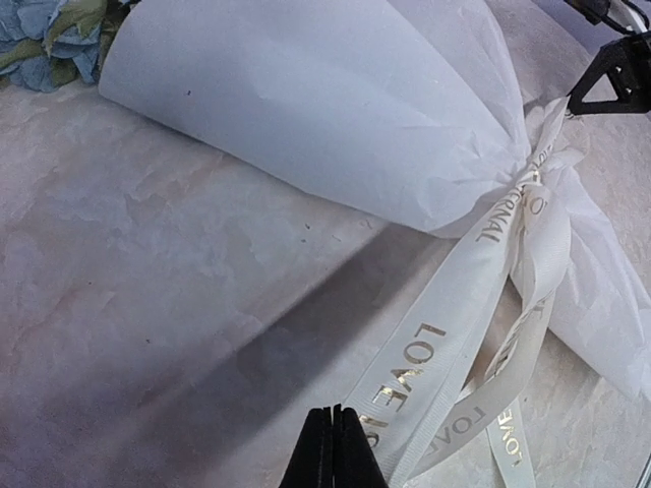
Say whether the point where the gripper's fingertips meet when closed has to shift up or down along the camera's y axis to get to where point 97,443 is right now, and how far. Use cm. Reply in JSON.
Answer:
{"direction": "down", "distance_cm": 3.9}

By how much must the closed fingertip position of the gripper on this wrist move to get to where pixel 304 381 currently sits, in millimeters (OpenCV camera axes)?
(-11, 11, 60)

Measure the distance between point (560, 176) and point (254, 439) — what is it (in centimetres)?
21.0

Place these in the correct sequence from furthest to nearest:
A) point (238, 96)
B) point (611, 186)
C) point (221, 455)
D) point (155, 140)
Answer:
point (611, 186) > point (155, 140) > point (238, 96) > point (221, 455)

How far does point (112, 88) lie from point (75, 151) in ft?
0.14

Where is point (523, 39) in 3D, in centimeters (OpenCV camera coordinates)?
(23.9, -25.0, 34.1)

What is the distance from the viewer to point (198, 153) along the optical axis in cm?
18.8

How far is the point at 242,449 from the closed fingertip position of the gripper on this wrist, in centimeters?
6.9

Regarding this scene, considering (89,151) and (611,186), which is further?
(611,186)

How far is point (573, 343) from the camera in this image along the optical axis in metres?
0.16

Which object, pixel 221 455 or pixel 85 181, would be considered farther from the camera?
pixel 85 181

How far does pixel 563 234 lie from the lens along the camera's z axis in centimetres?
13.9

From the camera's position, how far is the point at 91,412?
0.414 feet

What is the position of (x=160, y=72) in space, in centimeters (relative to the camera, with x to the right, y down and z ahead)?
(-8.3, -8.6, 15.3)

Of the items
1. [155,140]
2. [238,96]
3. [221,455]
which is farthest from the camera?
[155,140]

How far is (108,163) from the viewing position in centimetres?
17.3

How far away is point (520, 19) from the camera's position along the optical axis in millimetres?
369

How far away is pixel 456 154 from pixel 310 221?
0.266ft

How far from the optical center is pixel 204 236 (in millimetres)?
170

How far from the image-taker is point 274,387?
15.1 cm

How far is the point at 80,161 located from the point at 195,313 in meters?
0.12

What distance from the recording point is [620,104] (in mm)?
227

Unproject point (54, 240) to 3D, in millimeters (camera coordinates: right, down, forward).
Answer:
(-142, -2, 151)

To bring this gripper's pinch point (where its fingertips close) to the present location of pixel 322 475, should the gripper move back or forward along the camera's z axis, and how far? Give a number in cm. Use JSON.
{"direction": "back", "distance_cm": 2.8}

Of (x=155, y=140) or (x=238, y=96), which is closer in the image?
(x=238, y=96)

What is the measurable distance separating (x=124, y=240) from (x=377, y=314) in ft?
0.43

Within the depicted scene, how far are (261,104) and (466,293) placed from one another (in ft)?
0.39
